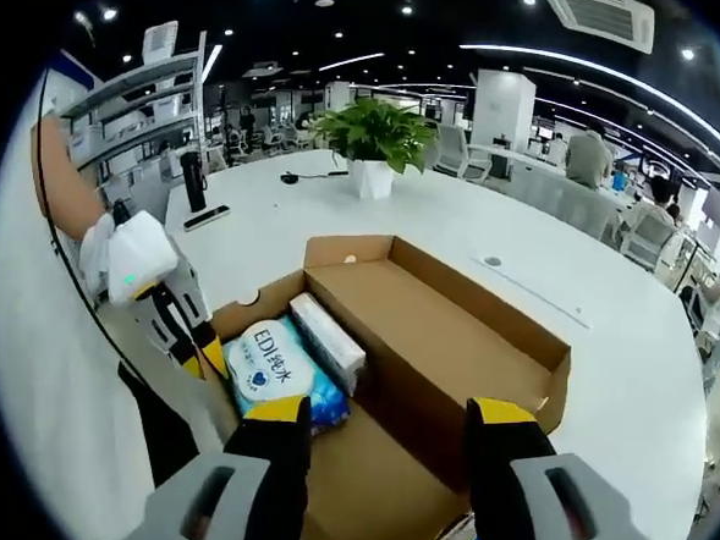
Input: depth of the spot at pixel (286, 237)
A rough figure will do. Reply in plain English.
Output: Relative to the camera, the spot at pixel (286, 237) sits at a depth of 23 inches.
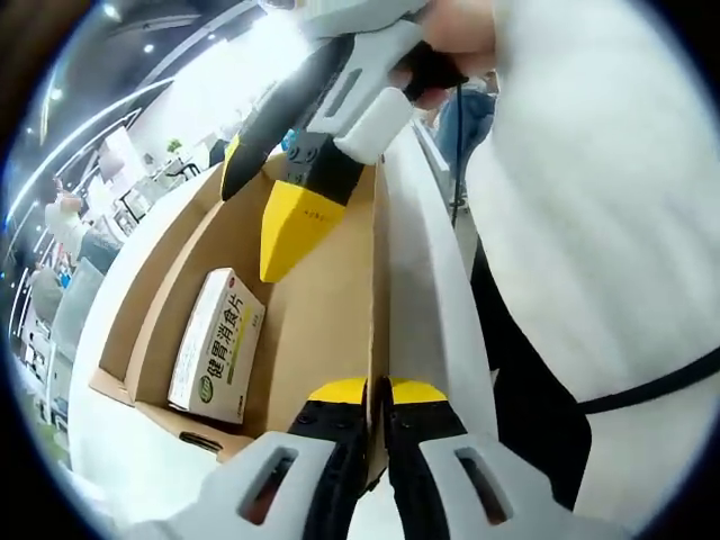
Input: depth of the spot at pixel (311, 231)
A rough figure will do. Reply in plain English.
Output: Relative to the camera, the spot at pixel (311, 231) sits at a depth of 4 inches.
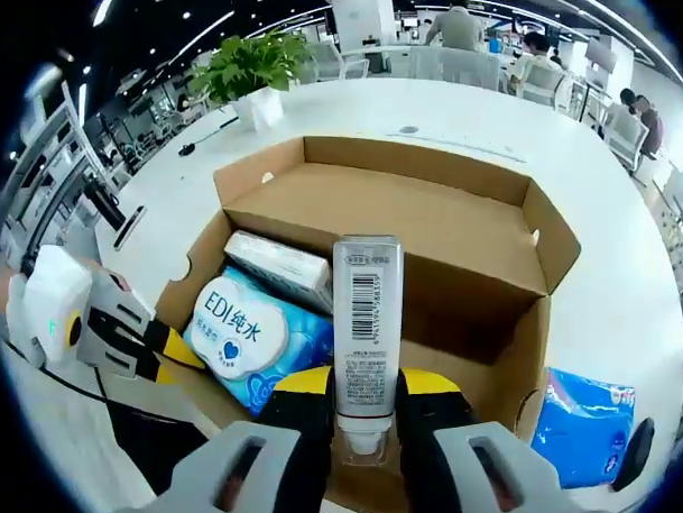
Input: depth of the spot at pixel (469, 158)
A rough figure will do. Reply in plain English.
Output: Relative to the camera, the spot at pixel (469, 158) sits at a depth of 8 inches.
